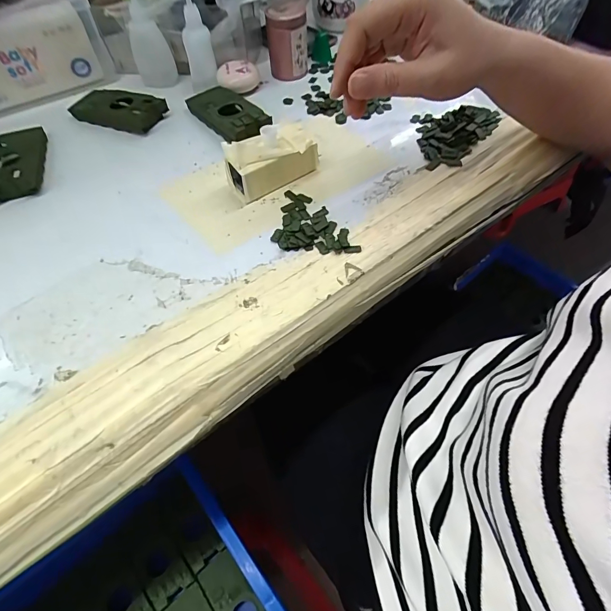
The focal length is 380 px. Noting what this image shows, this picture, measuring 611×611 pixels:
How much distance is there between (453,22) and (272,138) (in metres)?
0.15

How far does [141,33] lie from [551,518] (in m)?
0.54

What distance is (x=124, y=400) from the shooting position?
24.3cm

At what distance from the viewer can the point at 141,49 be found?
0.44 metres

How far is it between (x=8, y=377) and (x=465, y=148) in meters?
0.42

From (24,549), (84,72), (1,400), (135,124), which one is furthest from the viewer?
(84,72)

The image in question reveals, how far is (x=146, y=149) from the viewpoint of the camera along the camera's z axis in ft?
1.29

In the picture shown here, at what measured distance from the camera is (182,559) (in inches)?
16.93

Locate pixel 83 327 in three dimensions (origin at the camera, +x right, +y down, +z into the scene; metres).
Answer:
(-0.163, 0.017, 0.283)

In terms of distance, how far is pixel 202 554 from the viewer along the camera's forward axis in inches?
16.85

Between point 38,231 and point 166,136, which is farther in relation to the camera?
point 166,136

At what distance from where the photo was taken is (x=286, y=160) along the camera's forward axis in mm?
337

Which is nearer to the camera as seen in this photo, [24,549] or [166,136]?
[24,549]

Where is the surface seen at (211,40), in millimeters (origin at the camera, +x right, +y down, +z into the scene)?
(-107, -299, 435)

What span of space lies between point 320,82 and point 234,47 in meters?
0.11

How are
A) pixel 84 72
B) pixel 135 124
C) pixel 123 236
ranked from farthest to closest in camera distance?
pixel 84 72 > pixel 135 124 > pixel 123 236

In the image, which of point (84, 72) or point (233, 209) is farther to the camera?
point (84, 72)

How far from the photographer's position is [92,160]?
393mm

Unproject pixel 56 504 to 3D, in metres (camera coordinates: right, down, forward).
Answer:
(-0.144, 0.115, 0.222)

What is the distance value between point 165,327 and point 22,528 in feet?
0.45

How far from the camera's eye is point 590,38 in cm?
46.1

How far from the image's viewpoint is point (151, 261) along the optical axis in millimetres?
313

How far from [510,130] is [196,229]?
1.049ft
